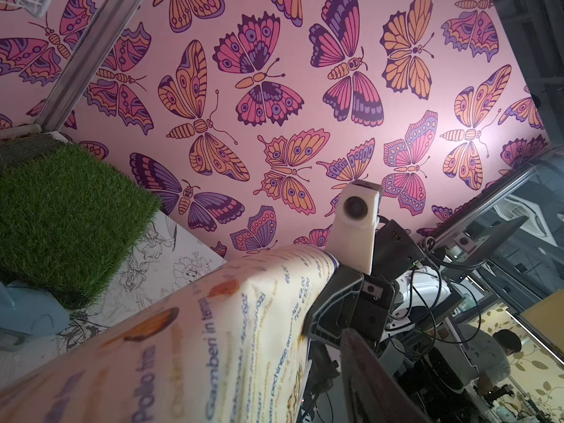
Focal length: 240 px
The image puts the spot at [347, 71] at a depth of 589 mm.
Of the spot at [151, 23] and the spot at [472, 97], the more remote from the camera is the spot at [472, 97].
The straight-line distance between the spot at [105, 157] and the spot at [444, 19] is 916 mm.
